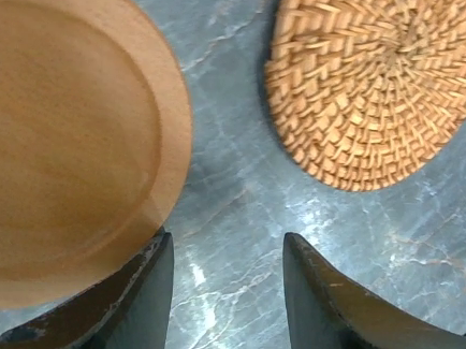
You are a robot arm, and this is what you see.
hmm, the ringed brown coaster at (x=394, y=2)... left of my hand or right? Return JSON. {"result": "right"}
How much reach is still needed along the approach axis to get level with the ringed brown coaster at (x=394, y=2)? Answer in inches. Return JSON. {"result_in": 2.4}
